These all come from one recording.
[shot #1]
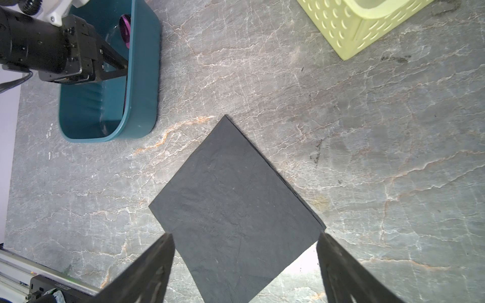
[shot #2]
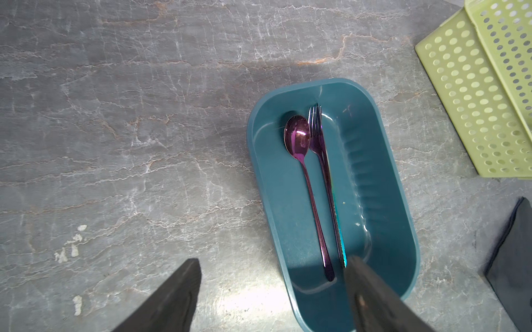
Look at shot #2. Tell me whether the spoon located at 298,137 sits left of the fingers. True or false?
False

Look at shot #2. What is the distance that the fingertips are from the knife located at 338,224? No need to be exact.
184 millimetres

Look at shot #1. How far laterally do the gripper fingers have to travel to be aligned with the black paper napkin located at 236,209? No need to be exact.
10 millimetres to the left

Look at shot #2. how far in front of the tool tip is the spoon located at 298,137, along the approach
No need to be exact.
167 millimetres

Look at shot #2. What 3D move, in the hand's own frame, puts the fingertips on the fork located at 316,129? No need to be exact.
67 millimetres to the right / 11 millimetres up / 187 millimetres forward

